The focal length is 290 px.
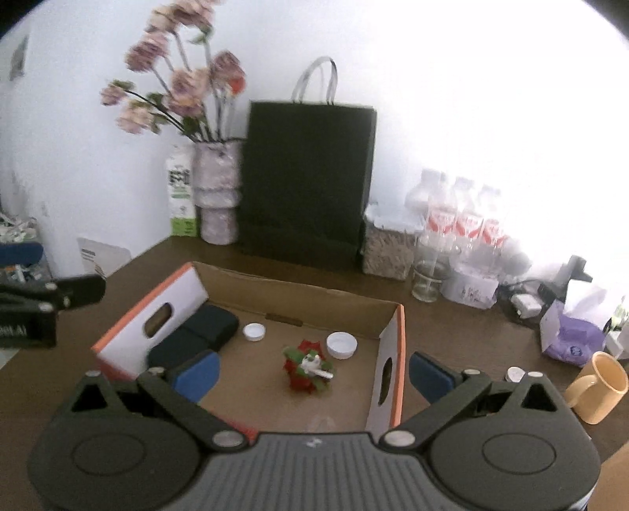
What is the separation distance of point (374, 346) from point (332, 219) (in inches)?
10.15

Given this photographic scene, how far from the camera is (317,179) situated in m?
0.523

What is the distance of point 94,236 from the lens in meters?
0.969

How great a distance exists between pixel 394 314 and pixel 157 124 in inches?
23.67

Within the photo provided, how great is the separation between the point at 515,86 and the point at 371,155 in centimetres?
37.0

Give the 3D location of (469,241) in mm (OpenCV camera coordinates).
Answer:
(323, -88, 549)

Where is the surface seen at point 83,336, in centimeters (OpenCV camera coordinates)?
(-38.4, 8.7, 36.5)

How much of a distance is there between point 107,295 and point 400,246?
1.899 feet

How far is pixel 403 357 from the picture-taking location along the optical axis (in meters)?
0.301

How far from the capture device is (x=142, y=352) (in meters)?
0.326

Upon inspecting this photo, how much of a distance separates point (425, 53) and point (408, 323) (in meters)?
0.538

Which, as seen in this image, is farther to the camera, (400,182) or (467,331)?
(400,182)

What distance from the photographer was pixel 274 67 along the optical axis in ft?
1.701

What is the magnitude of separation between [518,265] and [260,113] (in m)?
0.619

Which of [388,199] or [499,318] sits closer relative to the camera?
[499,318]

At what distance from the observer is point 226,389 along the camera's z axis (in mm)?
332

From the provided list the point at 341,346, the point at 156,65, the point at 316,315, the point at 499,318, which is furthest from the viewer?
the point at 156,65

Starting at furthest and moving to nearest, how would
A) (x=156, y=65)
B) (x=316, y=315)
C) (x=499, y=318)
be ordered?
(x=156, y=65), (x=499, y=318), (x=316, y=315)

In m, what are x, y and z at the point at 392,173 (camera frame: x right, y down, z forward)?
(0.166, -0.237, 0.584)

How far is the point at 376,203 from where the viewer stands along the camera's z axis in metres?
0.614

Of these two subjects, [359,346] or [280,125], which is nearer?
[359,346]

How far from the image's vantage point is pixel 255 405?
31.9 centimetres

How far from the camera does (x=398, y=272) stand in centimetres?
57.6
